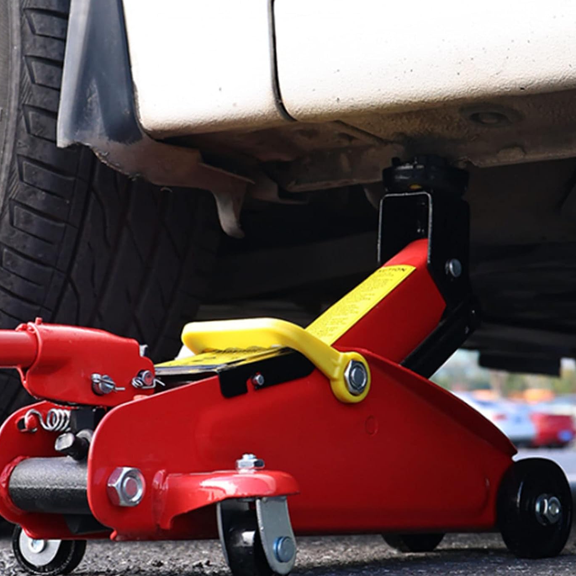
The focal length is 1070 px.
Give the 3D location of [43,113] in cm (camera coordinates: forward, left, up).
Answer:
(169, 39, 28)

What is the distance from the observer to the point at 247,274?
230cm

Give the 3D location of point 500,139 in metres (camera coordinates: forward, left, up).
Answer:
(1.56, -0.31, 0.22)

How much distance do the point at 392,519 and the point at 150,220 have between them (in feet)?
2.35

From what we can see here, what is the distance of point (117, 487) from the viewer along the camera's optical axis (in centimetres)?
113

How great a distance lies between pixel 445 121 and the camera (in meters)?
1.52

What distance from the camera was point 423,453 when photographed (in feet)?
4.61

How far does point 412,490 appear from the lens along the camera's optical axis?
1378 mm

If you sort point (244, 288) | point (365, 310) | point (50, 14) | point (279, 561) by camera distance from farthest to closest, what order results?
point (244, 288), point (50, 14), point (365, 310), point (279, 561)

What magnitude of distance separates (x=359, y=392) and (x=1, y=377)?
2.27 feet

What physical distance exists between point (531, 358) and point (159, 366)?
2.65 m

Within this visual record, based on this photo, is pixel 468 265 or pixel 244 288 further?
pixel 244 288

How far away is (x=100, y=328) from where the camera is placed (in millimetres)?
1786

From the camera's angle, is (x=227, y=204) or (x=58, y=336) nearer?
(x=58, y=336)

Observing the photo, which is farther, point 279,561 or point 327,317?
point 327,317

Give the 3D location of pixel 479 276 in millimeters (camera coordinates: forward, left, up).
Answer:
(2469, -441, 26)

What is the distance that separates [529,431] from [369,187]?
14.8 meters

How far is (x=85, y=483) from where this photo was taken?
116 centimetres

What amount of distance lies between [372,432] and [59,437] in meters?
0.39

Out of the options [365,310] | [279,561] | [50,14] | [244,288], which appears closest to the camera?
[279,561]

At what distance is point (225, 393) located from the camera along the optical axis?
4.06 feet

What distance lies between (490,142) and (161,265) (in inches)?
23.9

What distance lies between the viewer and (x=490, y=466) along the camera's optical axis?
148cm
